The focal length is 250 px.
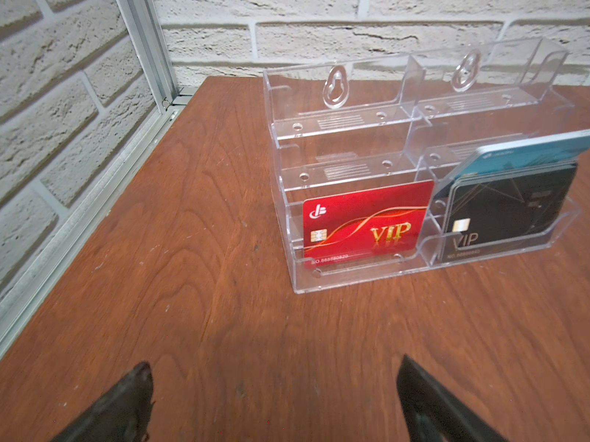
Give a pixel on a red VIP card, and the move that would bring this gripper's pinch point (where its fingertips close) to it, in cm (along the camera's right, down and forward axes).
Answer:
[364, 224], offset (5.4, -5.2, 7.6)

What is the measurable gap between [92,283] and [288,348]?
0.157 m

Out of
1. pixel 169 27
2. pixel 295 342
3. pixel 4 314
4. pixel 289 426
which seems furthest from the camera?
pixel 169 27

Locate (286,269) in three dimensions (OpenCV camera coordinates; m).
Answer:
(-0.007, 0.035, 0.187)

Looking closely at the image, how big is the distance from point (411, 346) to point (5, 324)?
12.06 inches

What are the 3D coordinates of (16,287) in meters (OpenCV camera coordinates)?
(-0.263, 0.058, 0.208)

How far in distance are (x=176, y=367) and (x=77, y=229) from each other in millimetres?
214

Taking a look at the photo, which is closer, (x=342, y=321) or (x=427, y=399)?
(x=427, y=399)

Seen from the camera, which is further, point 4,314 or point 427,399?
point 4,314

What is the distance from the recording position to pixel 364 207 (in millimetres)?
161

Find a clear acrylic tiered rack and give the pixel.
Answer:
[334, 100]

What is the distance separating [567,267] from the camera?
0.194m

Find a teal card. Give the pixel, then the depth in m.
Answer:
(533, 151), 0.155 m

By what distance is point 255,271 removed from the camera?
7.28 inches

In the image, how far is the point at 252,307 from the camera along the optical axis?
168 millimetres

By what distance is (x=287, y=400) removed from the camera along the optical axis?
0.136 m

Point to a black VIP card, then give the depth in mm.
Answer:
(510,206), 174 mm

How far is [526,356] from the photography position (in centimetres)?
15.5

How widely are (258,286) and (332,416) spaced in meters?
0.085

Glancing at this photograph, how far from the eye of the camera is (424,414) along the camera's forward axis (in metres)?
0.078

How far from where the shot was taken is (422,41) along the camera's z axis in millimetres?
354
